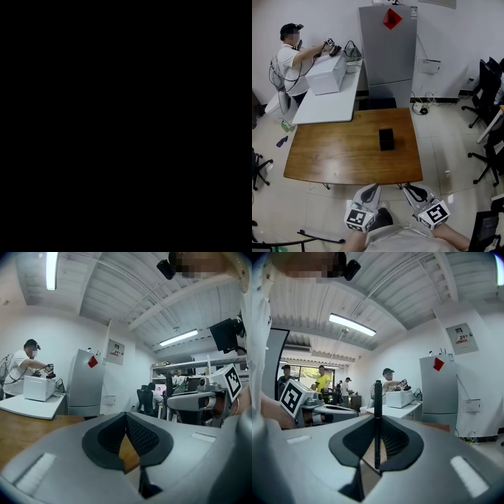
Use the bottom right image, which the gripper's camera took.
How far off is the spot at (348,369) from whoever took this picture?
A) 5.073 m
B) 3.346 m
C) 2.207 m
A
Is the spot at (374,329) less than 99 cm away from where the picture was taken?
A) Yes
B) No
B
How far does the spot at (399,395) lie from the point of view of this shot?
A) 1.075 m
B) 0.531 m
A
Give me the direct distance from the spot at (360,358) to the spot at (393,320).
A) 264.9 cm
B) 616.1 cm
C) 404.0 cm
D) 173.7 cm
A
